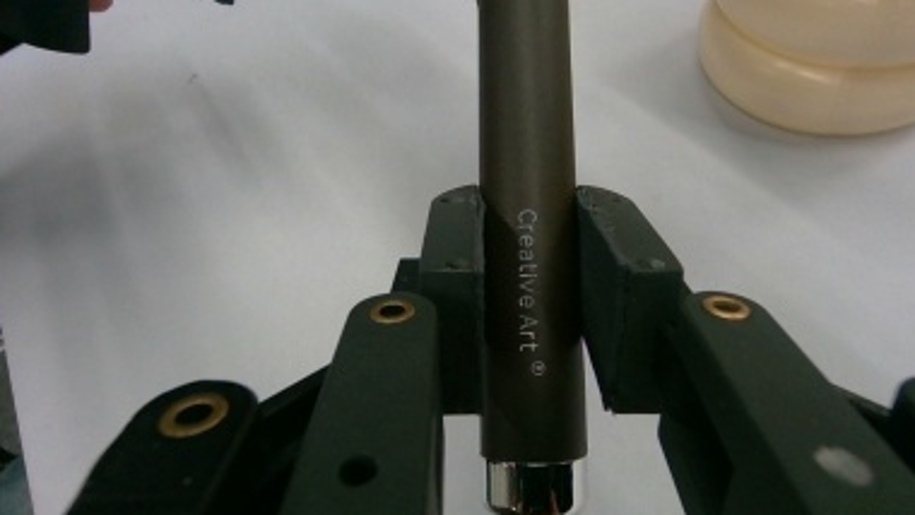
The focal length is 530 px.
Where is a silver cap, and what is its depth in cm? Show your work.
Pixel: (535, 489)
Endpoints: (487, 490), (581, 490)
Size in the image = 581 - 487 = 94 px
Actual size ~ 1.5 cm
Depth = focal length * actual size / size in the image = 530 * 1.5 / 94 = 8.5 cm
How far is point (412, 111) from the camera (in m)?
0.259
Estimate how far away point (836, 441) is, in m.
0.049
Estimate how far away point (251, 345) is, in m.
0.203
